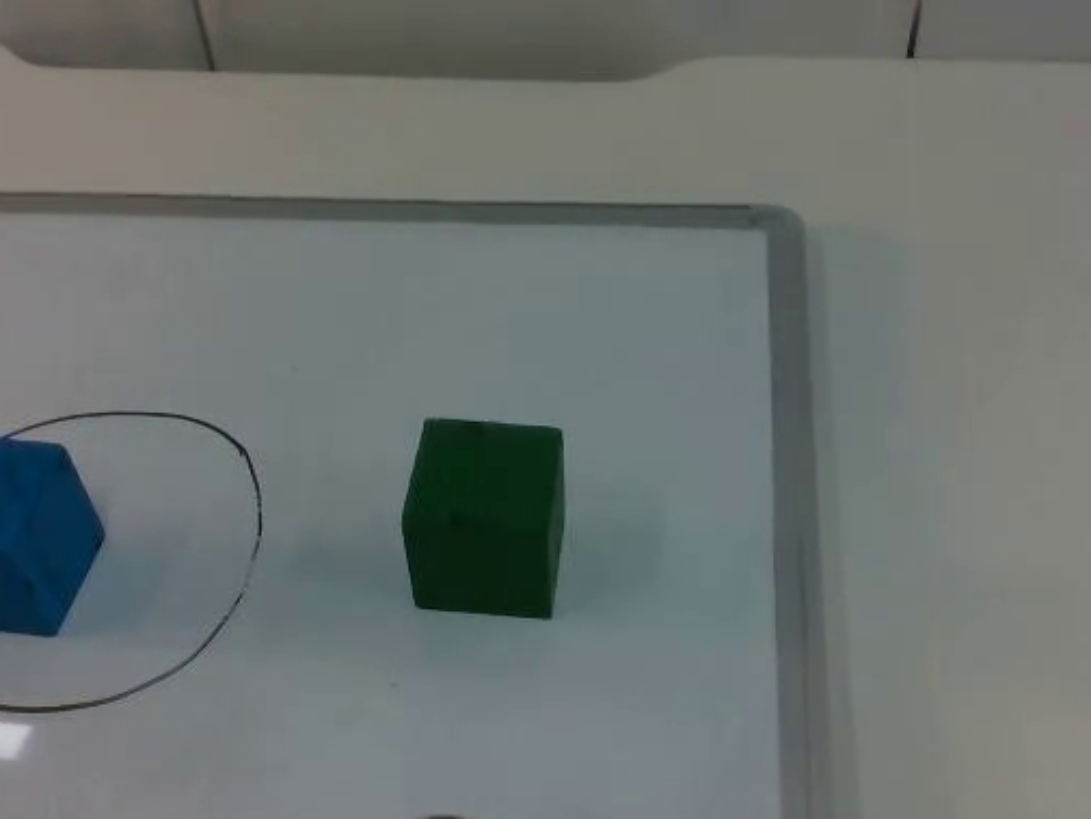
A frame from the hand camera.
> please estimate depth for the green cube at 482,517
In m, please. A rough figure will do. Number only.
0.43
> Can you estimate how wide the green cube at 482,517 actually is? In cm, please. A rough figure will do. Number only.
5
